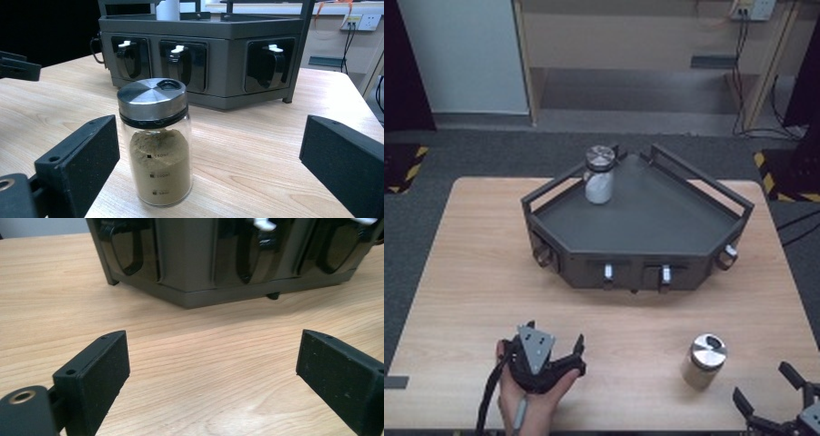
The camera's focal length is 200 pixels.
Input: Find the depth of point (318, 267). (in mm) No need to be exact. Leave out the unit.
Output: 259
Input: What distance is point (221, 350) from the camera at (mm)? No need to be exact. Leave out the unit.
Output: 220
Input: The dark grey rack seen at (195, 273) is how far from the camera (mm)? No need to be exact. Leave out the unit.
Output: 237
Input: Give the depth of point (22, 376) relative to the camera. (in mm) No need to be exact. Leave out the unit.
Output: 191
